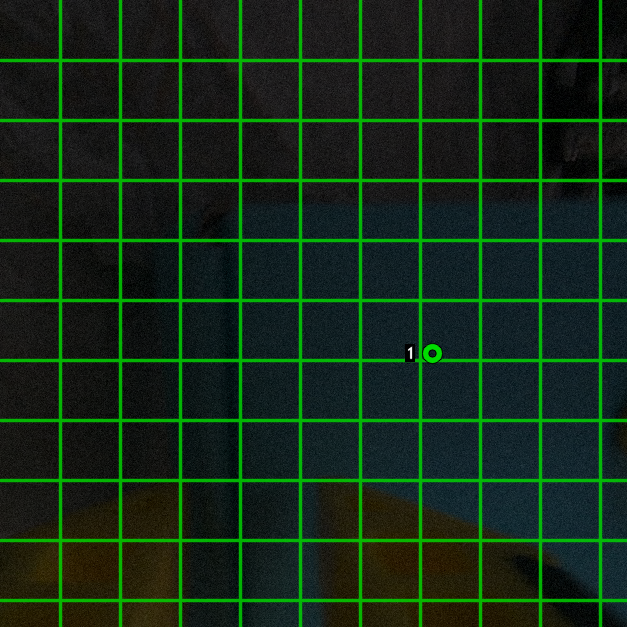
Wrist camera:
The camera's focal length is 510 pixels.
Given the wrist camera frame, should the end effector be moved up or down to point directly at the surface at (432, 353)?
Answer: Up, in the camera frame.
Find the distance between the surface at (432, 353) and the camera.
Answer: Somewhere near 116 mm.
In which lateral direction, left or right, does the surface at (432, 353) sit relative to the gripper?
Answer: right
